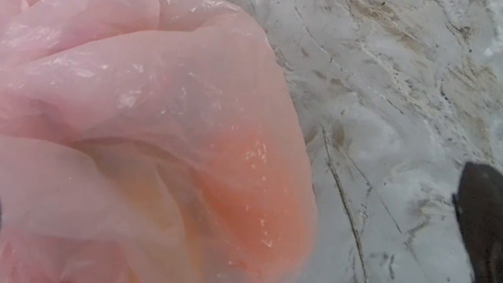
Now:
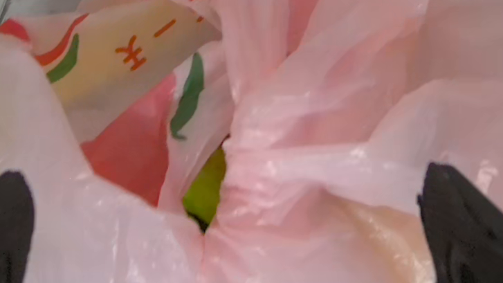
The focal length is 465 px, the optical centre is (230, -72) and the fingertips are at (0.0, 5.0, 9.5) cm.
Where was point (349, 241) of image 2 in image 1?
[72, 152]
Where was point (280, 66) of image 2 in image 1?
[30, 7]
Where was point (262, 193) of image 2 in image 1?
[5, 105]
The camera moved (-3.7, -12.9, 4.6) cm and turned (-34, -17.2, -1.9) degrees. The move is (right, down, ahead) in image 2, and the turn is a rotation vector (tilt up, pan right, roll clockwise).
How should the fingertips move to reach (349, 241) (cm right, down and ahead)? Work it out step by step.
Same point in image 1: (72, 152)
Lens distortion: small
Corrected for the turn = (72, 152) rotated by (34, 17.2, 1.9) degrees = (226, -147)
Parallax in y = -147 - 241 = -388 px
Pixels from centre = -147 - (-72) = -75 px
Depth = (focal length · move down - pixels from centre · move ahead) / parallax = (465 · (-12.9) - (-75) · 4.6) / (-388) = (-5998.5 - (-345)) / (-388) = -5653.5 / (-388) = 14.6 cm
Right of the camera ≈ 3.7 cm
Down from the camera ≈ 9.2 cm
From the fingertips = (right, down, depth) - fingertips = (3.7, 9.2, 14.6) - (0.0, 5.0, 9.5) = (3.7, 4.2, 5.1) cm
If I closed now, would that point be between the fingertips? no
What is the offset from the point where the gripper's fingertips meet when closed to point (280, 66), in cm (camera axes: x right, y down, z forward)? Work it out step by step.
Same point in image 1: (30, 7)
Lens distortion: small
Corrected for the turn = (30, 7) rotated by (34, 17.2, 1.9) degrees = (177, -284)
Parallax in y = -284 - 66 = -350 px
Pixels from centre = -284 - (-72) = -212 px
Depth = (focal length · move down - pixels from centre · move ahead) / parallax = (465 · (-12.9) - (-212) · 4.6) / (-350) = (-5998.5 - (-975.2)) / (-350) = -5023.3 / (-350) = 14.4 cm
Right of the camera ≈ 1.5 cm
Down from the camera ≈ 3.9 cm
From the fingertips = (right, down, depth) - fingertips = (1.5, 3.9, 14.4) - (0.0, 5.0, 9.5) = (1.5, -1.1, 4.9) cm
If I closed now, would that point be between the fingertips? no
